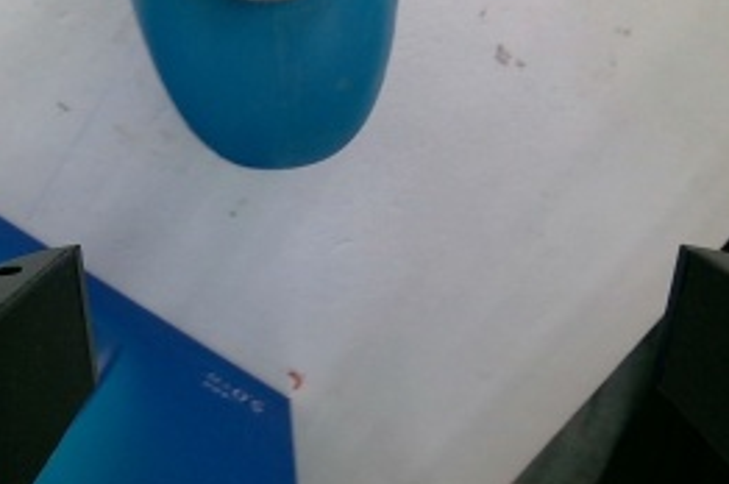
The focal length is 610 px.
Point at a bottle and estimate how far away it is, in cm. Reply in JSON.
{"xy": [268, 65], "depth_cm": 10.6}
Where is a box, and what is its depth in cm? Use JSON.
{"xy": [151, 454], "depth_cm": 20.3}
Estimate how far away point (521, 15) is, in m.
0.274
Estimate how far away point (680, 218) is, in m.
0.310
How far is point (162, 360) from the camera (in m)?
0.261
